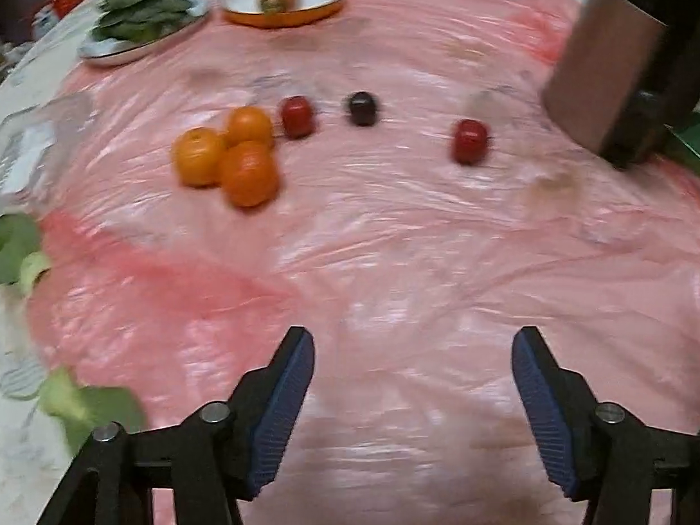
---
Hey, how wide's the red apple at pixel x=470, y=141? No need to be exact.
29 mm.
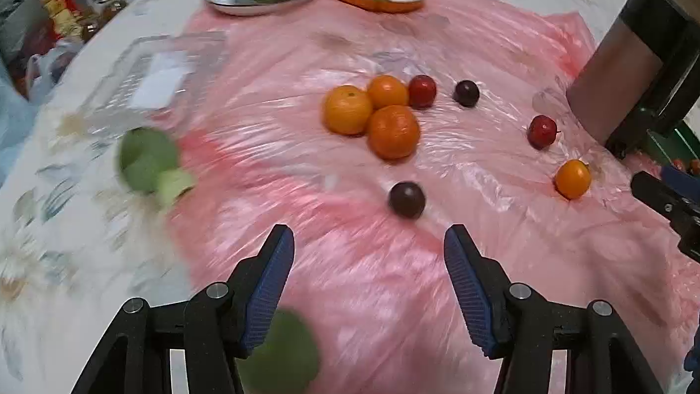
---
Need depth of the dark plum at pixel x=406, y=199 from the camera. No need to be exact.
212 mm.
